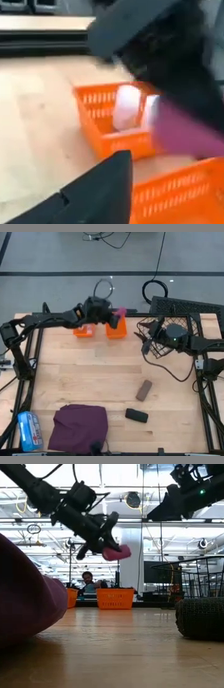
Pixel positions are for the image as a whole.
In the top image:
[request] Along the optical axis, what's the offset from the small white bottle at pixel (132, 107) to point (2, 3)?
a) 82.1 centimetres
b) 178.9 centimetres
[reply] b
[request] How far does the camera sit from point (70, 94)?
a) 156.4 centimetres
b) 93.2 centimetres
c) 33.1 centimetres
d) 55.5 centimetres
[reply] d
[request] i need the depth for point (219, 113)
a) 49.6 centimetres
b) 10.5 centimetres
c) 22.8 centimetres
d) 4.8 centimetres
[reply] c
